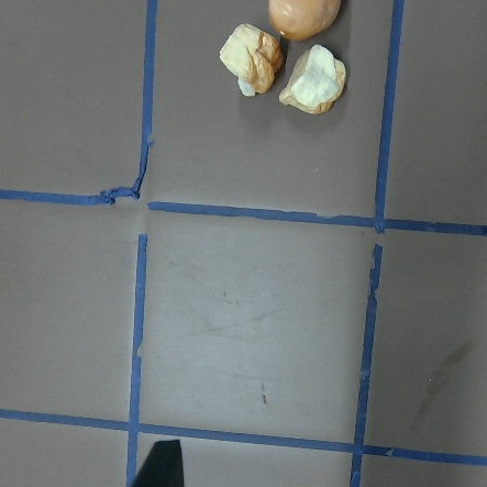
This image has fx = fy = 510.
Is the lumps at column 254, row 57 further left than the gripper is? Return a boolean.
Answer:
true
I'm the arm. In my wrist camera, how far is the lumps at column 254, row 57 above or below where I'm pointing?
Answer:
Nudge it 8.3 inches up.
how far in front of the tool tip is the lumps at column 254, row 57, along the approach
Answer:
The lumps at column 254, row 57 is 12.8 inches ahead.
